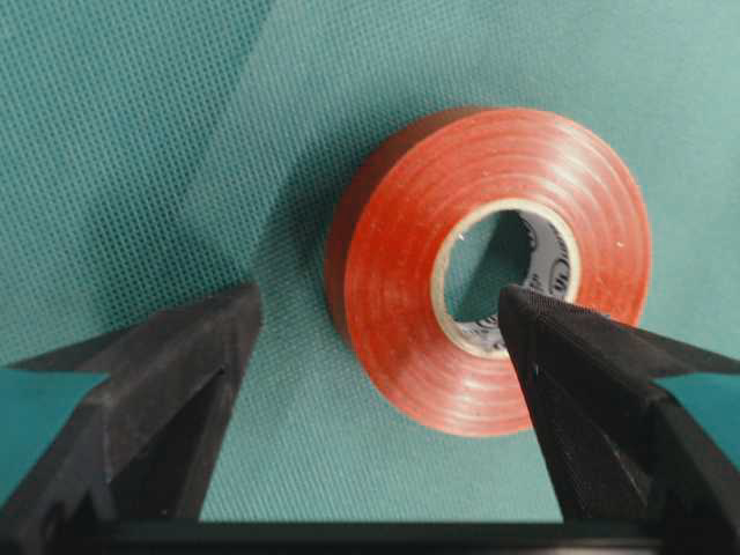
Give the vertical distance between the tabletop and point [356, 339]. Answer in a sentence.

It's 1.9 cm up.

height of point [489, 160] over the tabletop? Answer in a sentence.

Its height is 2.1 cm.

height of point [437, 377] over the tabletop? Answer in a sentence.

It's 2.0 cm up.

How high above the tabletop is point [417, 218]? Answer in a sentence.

It's 2.0 cm up.

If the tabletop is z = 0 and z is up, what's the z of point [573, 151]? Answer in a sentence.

It's 2.1 cm up.

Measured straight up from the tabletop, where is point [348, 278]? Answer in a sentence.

Its height is 2.0 cm.

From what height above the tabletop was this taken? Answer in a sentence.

It's 16.0 cm up.

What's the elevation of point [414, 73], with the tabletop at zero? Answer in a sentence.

Its height is 0.0 cm.

